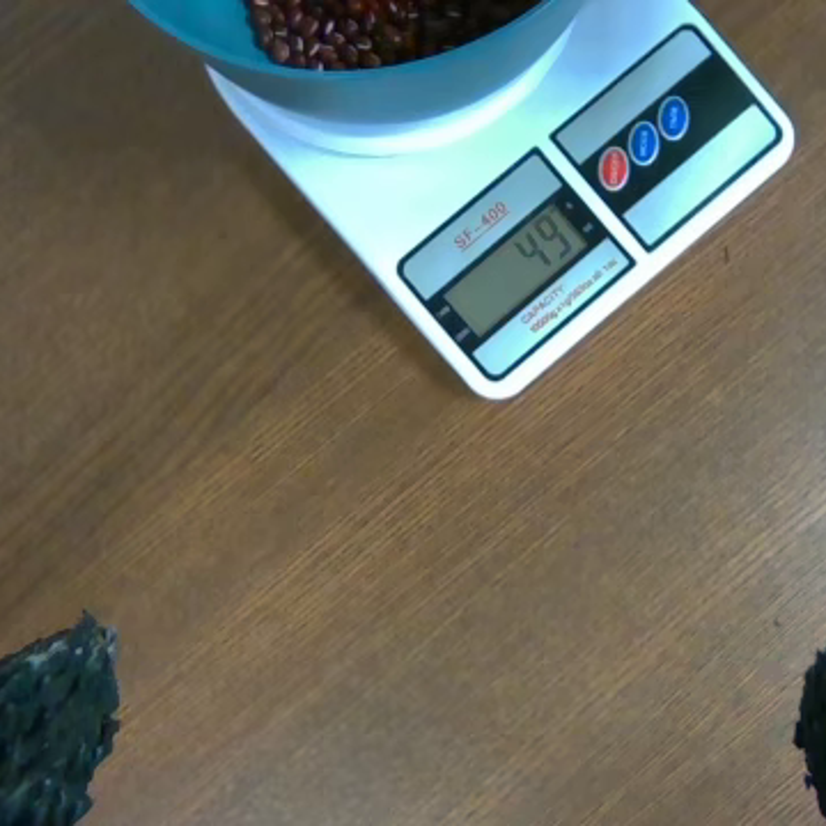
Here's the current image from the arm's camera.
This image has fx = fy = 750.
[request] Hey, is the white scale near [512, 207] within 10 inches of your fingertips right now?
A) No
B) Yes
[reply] B
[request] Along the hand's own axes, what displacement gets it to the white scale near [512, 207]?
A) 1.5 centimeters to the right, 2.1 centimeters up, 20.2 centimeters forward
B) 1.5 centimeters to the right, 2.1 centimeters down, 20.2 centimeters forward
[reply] A
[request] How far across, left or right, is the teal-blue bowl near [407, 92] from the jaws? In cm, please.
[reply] 1.8 centimeters to the left.
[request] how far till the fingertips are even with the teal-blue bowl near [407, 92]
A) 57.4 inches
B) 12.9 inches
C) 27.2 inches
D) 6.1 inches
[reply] D
